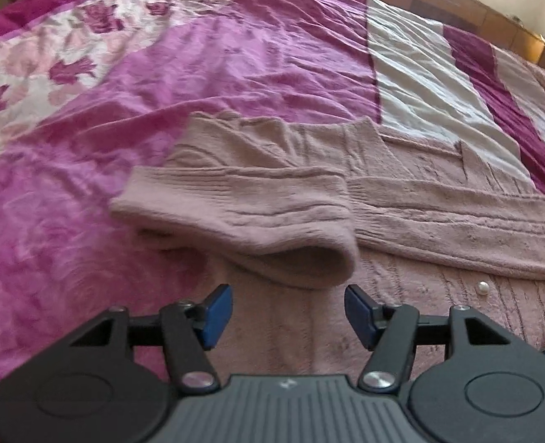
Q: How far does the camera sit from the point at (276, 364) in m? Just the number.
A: 0.178
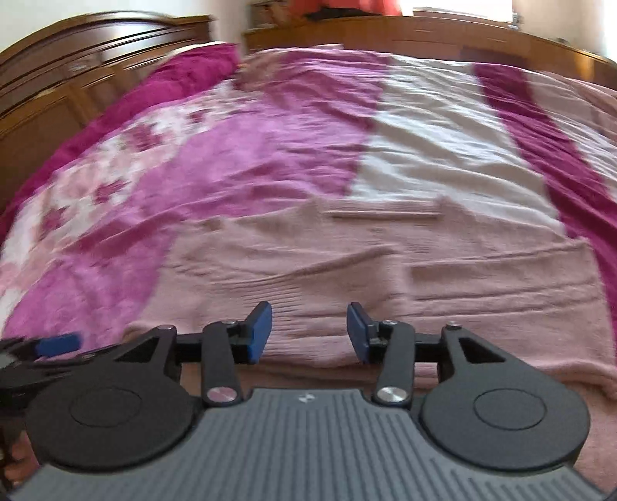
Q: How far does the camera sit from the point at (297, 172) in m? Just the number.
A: 0.444
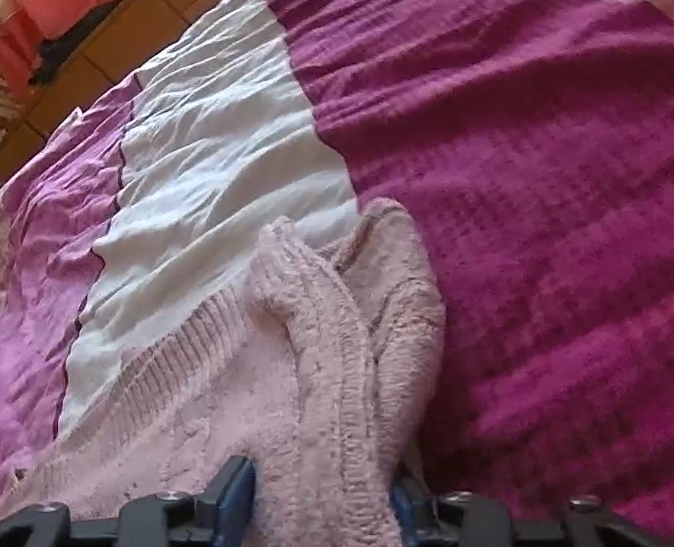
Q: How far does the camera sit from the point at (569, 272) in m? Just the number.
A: 0.172
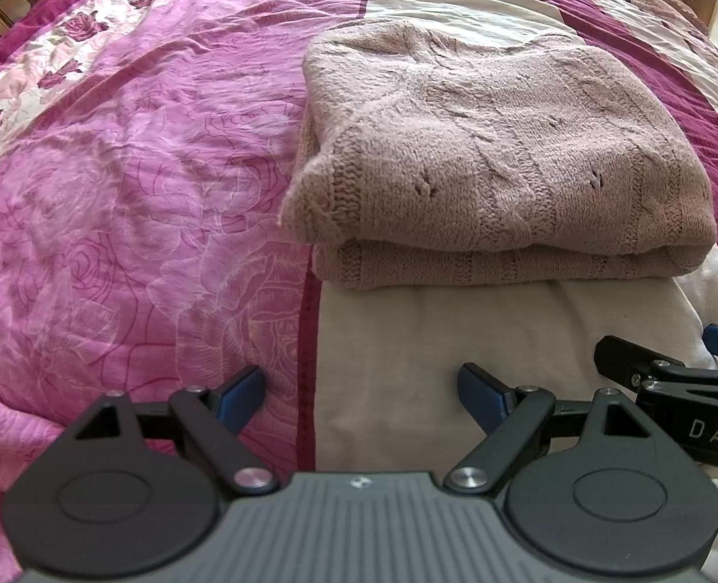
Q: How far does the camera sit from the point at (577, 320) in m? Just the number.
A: 0.159
